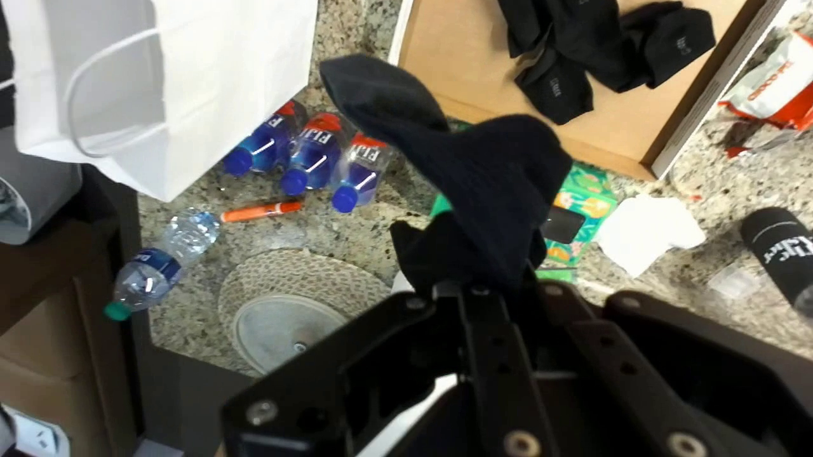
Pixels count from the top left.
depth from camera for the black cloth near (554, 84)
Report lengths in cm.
61.4
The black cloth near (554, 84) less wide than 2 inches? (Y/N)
N
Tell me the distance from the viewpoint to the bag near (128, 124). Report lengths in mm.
493
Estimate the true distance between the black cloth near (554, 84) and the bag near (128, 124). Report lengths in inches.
20.1
